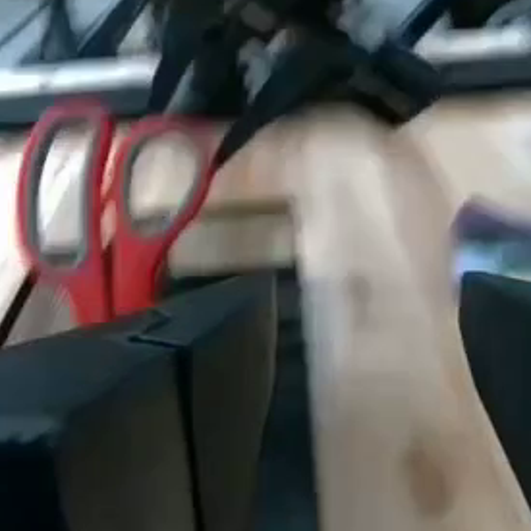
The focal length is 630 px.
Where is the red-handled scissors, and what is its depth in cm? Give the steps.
Location: (109, 271)
Endpoints: (18, 200), (181, 231)
Span in the image = √((181 - 18)² + (231 - 200)²) = 166 px
Actual span ≈ 6.4 cm
Depth = focal length · actual span / span in the image = 630 · 6.4 / 166 = 24.3 cm
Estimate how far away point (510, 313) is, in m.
0.089
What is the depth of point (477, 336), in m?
0.099
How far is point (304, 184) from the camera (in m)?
0.483
